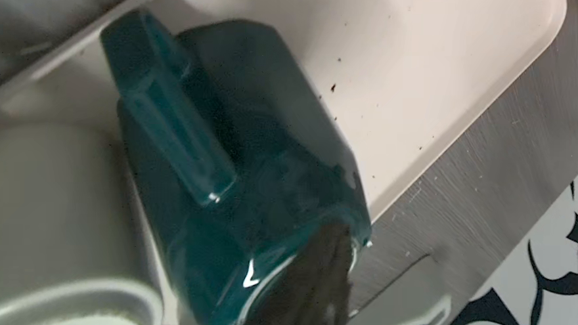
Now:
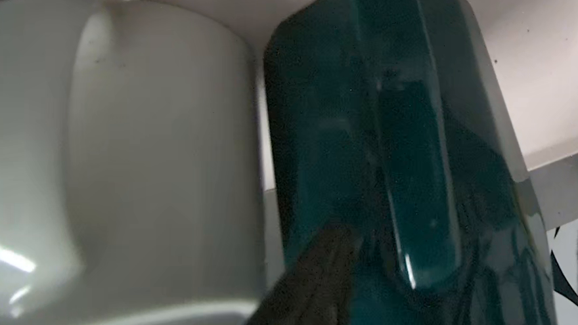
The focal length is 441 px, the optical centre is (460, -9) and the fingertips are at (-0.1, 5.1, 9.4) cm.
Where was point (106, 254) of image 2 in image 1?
out of view
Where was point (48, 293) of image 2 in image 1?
out of view
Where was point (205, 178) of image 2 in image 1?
[67, 218]
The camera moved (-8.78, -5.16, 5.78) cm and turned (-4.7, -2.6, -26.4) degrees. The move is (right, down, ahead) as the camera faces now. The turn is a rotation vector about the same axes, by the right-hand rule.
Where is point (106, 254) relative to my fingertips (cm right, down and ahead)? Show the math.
In image 1: out of view, so can't triangulate
Estimated depth: about 8.8 cm
Right of the camera: about -7.1 cm
Down from the camera: about 4.9 cm
Offset = (right, down, depth) - fingertips = (-7.1, 4.9, 8.8) - (-0.1, 5.1, 9.4) = (-7.0, -0.2, -0.6) cm
Is that point where the fingertips would close? no
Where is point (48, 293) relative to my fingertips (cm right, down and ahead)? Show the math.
In image 1: out of view, so can't triangulate
Estimated depth: about 8.1 cm
Right of the camera: about -7.6 cm
Down from the camera: about 5.2 cm
Offset = (right, down, depth) - fingertips = (-7.6, 5.2, 8.1) - (-0.1, 5.1, 9.4) = (-7.5, 0.1, -1.3) cm
Is that point where the fingertips would close? no
